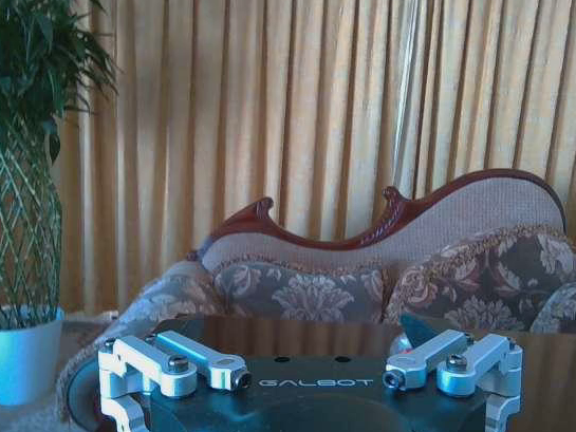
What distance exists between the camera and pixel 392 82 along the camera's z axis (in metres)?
2.320

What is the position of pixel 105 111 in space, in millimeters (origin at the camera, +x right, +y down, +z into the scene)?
(-1028, -588, 2327)

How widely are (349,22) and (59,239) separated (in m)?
1.832

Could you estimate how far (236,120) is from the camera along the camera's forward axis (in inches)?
92.59

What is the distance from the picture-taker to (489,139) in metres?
2.416

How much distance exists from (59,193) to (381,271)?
1840 mm

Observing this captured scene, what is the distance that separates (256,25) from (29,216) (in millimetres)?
1488

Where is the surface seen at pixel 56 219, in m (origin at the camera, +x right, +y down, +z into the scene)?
(-1.017, 0.014, 1.805)

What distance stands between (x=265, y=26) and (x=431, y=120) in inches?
41.84

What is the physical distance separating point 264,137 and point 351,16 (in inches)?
31.64

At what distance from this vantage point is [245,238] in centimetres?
183.5

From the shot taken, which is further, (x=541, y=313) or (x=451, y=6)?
(x=451, y=6)

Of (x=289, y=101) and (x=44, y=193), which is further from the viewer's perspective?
(x=289, y=101)

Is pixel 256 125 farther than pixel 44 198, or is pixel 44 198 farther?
pixel 256 125

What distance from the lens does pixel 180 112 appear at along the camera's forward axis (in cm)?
234.0

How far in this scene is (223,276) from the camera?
1.622m

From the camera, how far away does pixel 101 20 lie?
2252mm

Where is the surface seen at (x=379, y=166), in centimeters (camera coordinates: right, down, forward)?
(51.9, -28.0, 237.0)

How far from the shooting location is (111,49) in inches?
89.46

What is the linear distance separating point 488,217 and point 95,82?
1.884 meters

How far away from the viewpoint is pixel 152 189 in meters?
2.403
